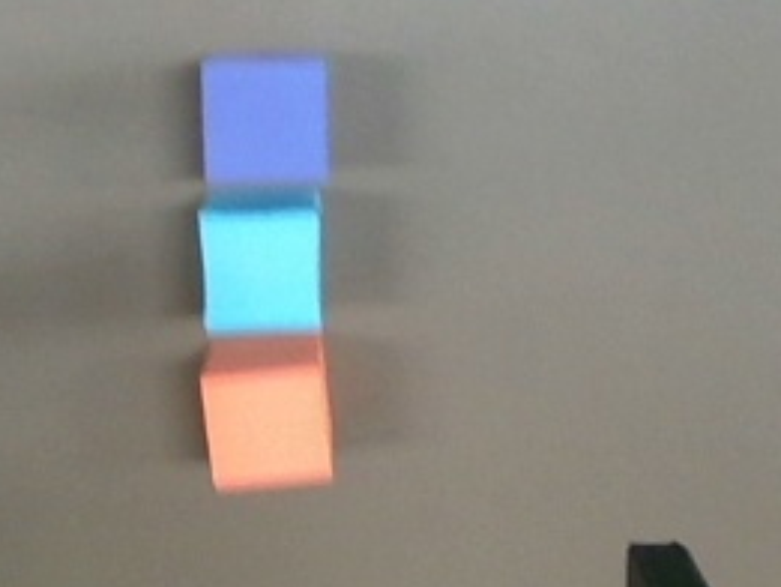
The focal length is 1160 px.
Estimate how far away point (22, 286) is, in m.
0.648
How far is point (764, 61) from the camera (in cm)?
63.2
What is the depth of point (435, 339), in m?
0.659
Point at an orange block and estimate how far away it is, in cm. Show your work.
Position in the image: (267, 384)
Edges: (203, 417), (328, 406)
Size in pixels = √((328 − 203)² + (417 − 406)²) = 125 px
Actual size ≈ 6.6 cm
Distance from the camera = focal length × actual size ÷ size in pixels = 1160 × 6.6 ÷ 125 = 61.2 cm
